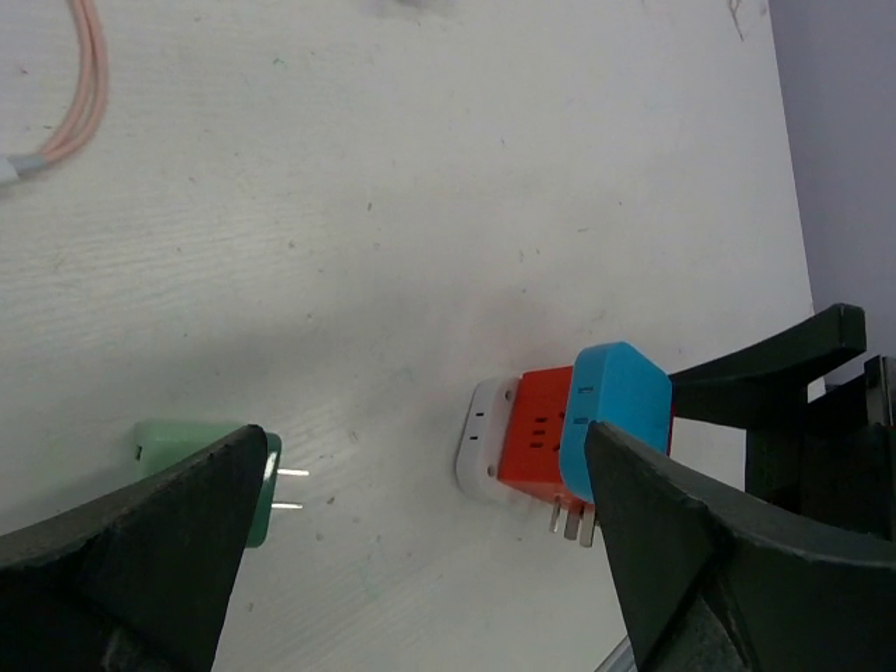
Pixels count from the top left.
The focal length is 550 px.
In this picture, the blue socket block at [618, 388] is left of the gripper or right? right
